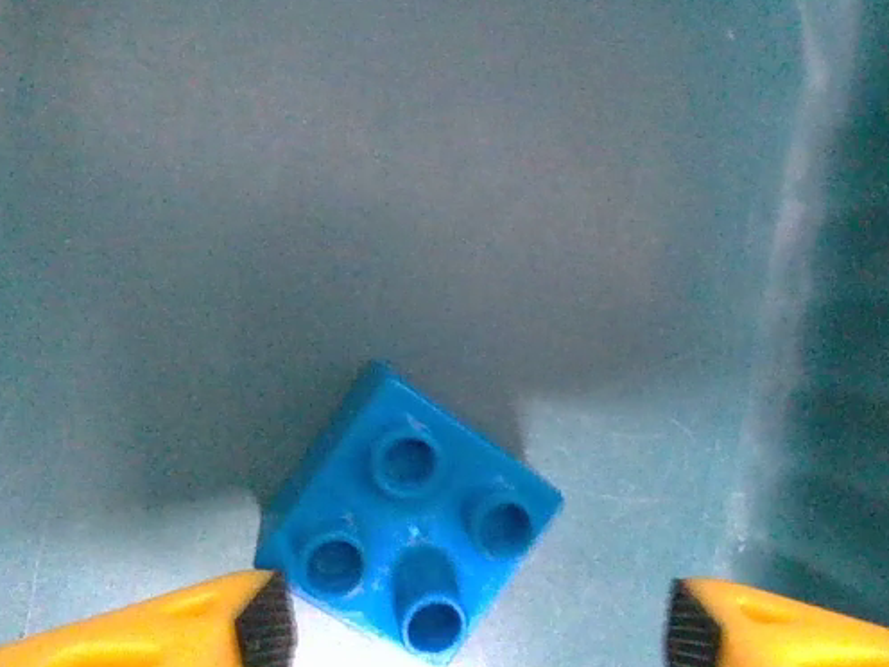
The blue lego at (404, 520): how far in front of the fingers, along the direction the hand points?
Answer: 0.006 metres
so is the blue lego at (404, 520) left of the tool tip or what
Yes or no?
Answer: yes
